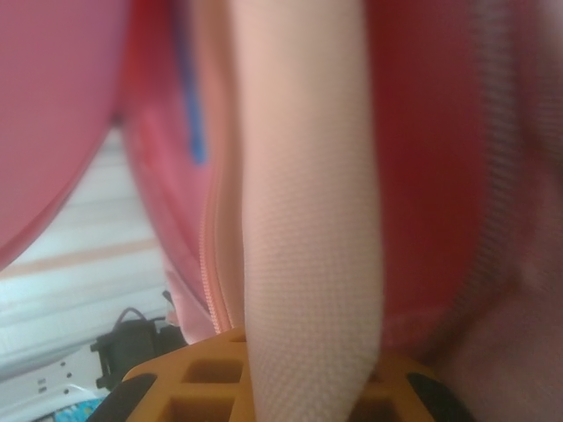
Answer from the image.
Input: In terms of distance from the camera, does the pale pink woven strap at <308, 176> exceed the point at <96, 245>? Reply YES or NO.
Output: NO
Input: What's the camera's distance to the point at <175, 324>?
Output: 51.7cm
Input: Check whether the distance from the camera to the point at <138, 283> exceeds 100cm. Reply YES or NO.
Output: NO
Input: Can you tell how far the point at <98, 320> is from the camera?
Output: 80.5cm
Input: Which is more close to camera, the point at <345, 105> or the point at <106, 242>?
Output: the point at <345, 105>
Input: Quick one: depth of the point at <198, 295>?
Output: 22.5cm
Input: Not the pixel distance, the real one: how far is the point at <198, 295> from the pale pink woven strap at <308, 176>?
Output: 19.0cm
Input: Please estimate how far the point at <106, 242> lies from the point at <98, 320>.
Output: 20.4cm
